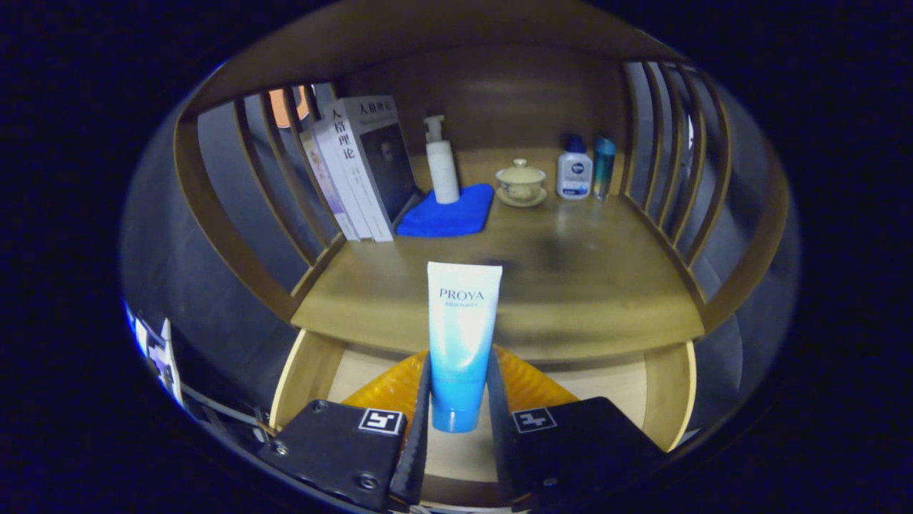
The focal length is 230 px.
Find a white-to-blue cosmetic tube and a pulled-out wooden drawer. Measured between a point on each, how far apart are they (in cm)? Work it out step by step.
White-to-blue cosmetic tube: pixel (460, 335), depth ≈ 12.4 cm
Pulled-out wooden drawer: pixel (307, 371), depth ≈ 24.9 cm
Difference across the image ≈ 25.7 cm
Depth difference = 24.9 - 12.4 = 12.5 cm
Total distance = √(difference across the image² + depth difference²) = √(25.7² + 12.5²) = 28.6 cm
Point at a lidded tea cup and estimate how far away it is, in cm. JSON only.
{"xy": [521, 182], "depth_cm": 34.8}
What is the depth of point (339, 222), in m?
0.368
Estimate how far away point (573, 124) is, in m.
0.294
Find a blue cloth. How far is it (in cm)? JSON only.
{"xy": [449, 213], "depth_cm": 39.1}
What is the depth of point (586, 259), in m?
0.284
